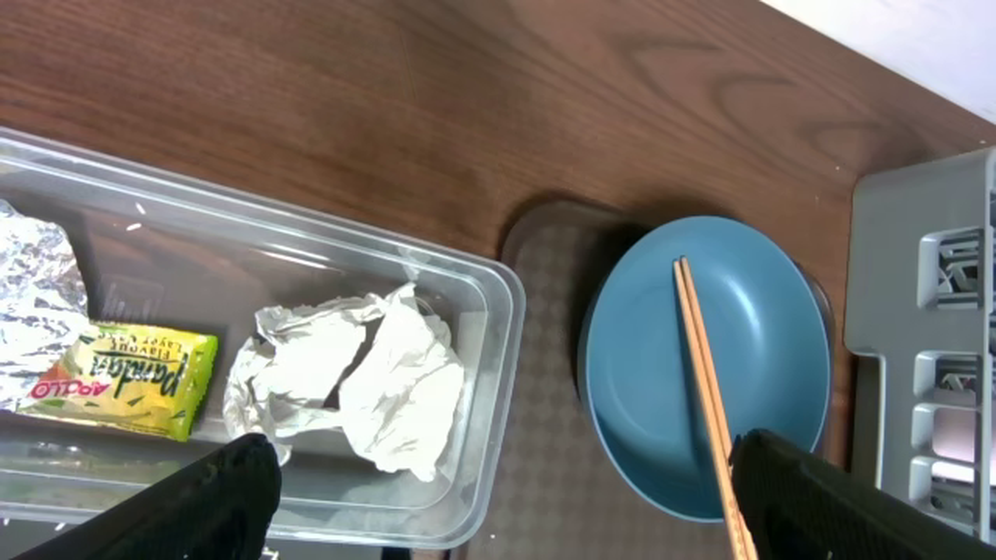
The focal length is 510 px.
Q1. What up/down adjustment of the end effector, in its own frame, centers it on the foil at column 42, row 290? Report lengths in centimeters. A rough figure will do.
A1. 4 centimeters down

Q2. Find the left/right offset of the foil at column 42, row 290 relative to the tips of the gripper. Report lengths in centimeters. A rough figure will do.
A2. 23 centimeters left

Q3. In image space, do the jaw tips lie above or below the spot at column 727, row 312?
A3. below

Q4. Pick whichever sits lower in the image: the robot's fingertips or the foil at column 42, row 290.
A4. the robot's fingertips

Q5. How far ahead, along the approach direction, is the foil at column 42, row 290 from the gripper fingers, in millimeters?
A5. 150 millimeters

